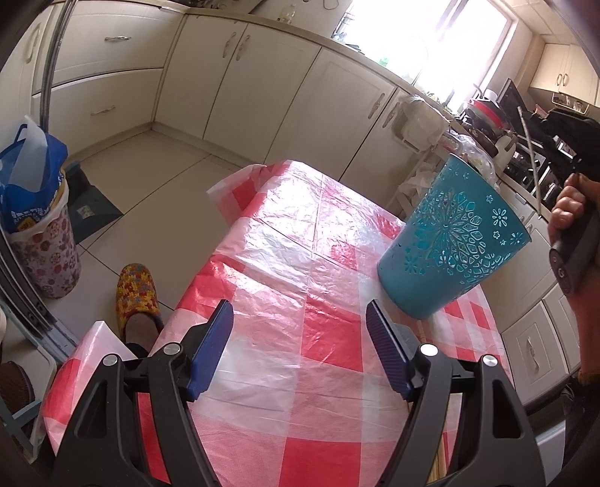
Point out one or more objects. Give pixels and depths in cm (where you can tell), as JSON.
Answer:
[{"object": "teal utensil holder", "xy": [454, 239], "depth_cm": 17.5}, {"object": "patterned bin", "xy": [41, 239]}, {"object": "held chopstick", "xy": [532, 162]}]

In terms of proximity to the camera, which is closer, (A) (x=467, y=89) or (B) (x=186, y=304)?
(B) (x=186, y=304)

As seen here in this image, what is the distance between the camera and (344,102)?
871mm

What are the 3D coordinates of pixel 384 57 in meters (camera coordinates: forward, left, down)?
(1.073, -0.571, -1.234)

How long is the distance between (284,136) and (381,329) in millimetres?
1078

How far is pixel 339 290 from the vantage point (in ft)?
0.688

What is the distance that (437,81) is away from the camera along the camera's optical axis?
1.061m

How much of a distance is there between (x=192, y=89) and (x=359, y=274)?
1226 millimetres

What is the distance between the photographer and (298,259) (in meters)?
0.213

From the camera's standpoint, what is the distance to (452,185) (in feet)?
0.573

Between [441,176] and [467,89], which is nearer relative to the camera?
[441,176]

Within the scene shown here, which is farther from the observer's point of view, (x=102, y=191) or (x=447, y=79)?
(x=447, y=79)

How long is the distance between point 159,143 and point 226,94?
1.474 ft

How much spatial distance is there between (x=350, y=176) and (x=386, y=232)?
79.4 centimetres

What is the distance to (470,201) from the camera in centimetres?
15.7

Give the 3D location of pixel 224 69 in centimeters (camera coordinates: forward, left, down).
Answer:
(83.5, 35.7, -83.5)

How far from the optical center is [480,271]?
169 mm

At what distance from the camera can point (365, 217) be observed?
35.2cm
